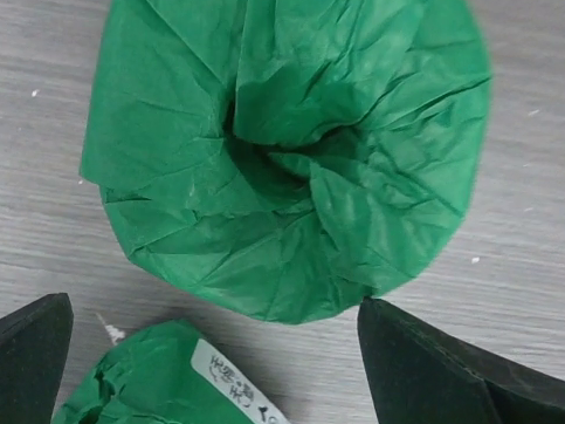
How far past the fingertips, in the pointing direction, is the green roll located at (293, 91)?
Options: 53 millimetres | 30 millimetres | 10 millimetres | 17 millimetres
30 millimetres
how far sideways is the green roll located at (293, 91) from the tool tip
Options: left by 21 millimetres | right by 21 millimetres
right by 21 millimetres
